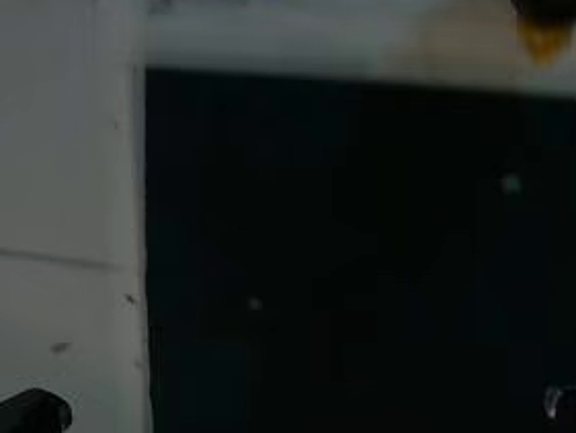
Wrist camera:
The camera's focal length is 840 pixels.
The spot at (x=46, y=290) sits 70cm from the camera.
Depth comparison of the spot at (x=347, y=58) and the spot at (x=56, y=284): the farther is the spot at (x=56, y=284).
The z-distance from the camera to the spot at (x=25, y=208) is 67cm.
